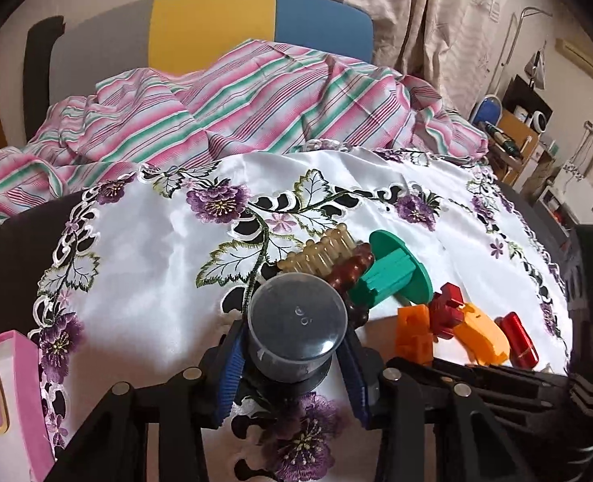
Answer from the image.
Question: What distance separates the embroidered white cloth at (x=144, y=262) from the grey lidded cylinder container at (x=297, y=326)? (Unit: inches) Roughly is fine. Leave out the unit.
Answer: 6

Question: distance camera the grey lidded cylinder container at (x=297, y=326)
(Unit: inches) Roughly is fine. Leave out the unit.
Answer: 4

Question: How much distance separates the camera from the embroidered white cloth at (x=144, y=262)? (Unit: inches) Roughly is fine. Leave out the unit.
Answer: 7

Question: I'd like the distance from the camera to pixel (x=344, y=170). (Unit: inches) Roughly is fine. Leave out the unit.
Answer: 12

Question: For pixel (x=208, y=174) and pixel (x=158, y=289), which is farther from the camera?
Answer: pixel (x=208, y=174)

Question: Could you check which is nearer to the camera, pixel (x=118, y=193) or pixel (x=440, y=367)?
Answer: pixel (x=440, y=367)

